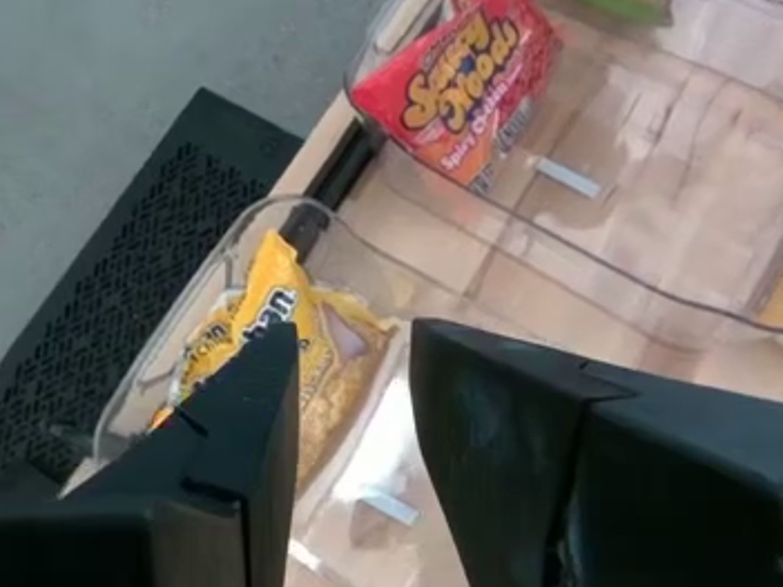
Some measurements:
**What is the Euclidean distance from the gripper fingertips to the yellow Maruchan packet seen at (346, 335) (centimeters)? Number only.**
28.9

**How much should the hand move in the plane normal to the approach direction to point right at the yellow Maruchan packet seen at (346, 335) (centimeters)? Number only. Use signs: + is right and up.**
[2.2, -13.4]

